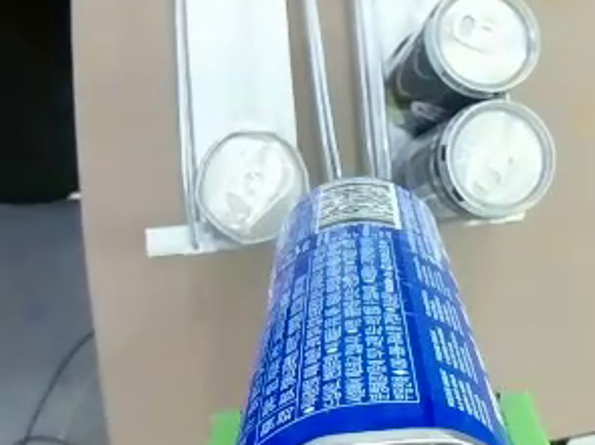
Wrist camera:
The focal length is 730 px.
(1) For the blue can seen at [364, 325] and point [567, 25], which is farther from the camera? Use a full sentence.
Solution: Out of the blue can seen at [364, 325] and point [567, 25], the one further from the camera is point [567, 25].
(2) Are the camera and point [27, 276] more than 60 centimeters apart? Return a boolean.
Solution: True
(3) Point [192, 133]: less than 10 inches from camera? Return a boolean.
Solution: False
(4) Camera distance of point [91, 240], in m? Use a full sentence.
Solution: Point [91, 240] has a depth from the camera of 0.458 meters.
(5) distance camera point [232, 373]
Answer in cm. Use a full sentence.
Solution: Point [232, 373] lies at roughly 46.2 centimeters from the camera.
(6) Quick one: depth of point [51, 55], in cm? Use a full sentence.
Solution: In camera coordinates, point [51, 55] has a depth of 96.7 centimeters.
